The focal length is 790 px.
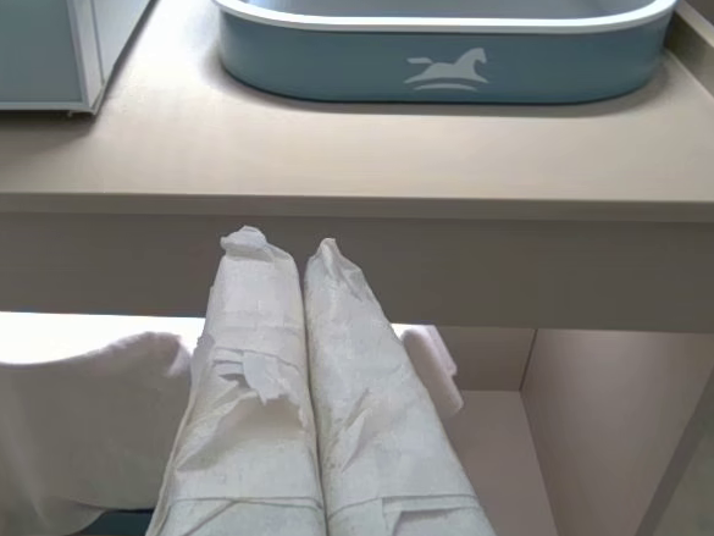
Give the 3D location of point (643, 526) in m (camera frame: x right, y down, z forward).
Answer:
(0.244, 0.225, 0.714)

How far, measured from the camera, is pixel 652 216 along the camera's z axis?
51.2 centimetres

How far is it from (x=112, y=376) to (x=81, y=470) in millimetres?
123

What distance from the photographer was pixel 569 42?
581 mm

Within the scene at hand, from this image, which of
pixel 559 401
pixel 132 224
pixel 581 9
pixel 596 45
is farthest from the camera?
pixel 559 401

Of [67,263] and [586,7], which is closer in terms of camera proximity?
[67,263]

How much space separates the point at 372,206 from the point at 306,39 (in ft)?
0.506

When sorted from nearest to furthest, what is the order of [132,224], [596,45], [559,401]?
[132,224], [596,45], [559,401]

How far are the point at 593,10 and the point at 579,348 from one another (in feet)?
1.106

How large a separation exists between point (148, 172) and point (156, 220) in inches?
1.31

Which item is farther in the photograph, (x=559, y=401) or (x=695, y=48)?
(x=559, y=401)

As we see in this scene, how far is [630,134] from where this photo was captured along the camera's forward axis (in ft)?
1.891

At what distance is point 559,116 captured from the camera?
592mm

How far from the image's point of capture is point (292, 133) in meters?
0.555

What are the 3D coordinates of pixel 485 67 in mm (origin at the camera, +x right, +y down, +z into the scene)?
(85, -138, 585)

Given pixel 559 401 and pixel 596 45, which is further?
pixel 559 401

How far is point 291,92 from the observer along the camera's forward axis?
0.598m

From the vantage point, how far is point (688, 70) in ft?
2.169

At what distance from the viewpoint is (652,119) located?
59.5 centimetres

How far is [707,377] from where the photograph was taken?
61.8cm

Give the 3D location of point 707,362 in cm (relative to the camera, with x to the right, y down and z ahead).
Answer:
(25.1, 7.1, 62.0)

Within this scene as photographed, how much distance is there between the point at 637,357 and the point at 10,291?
53.3cm

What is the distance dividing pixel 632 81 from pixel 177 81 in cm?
33.6
